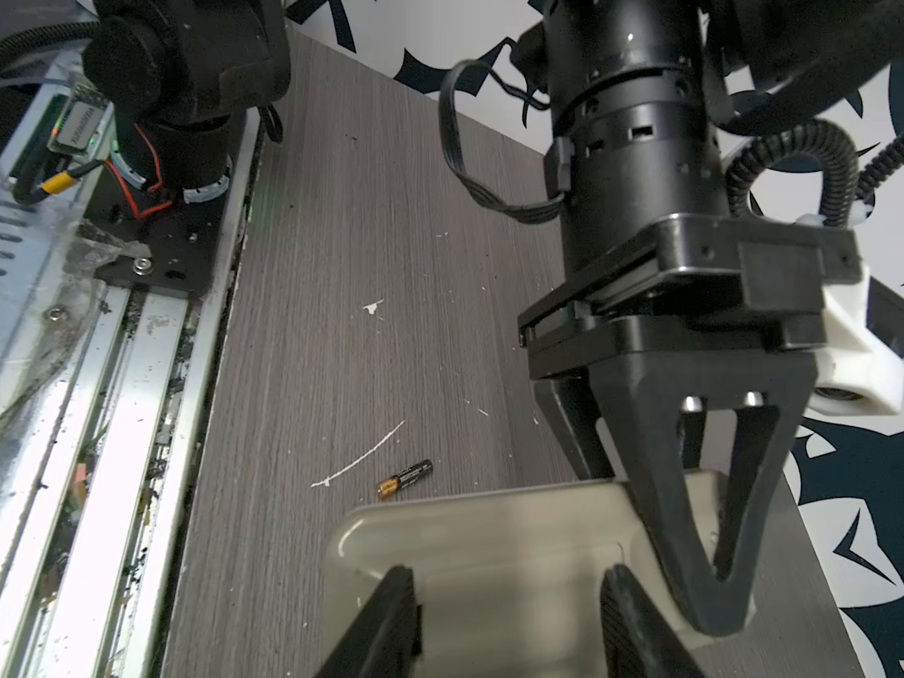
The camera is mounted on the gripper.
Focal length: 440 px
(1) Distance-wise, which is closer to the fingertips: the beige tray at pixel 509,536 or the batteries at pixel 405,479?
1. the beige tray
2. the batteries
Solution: 1. the beige tray
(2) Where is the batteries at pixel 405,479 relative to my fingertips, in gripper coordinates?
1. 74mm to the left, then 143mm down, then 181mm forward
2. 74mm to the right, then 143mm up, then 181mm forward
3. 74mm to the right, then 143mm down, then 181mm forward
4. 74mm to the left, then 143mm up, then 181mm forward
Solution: 1. 74mm to the left, then 143mm down, then 181mm forward
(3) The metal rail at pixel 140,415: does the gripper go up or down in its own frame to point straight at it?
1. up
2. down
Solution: 2. down
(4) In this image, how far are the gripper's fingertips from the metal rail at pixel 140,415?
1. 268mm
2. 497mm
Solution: 1. 268mm
